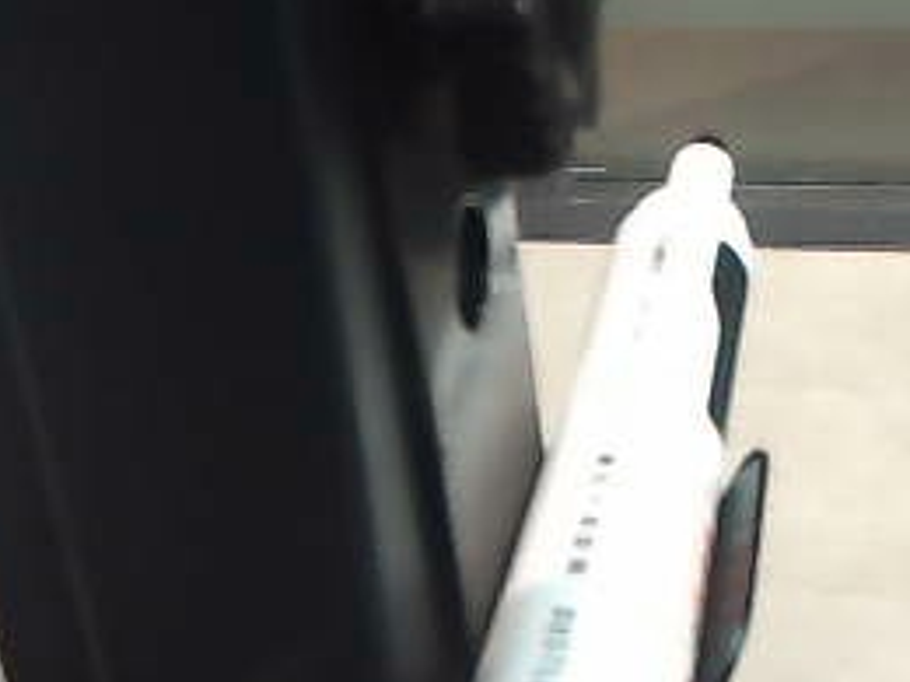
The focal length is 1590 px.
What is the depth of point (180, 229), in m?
0.089
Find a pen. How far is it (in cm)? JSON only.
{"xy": [593, 613], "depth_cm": 10.5}
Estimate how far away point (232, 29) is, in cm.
8.3
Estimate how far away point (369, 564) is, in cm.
9.9
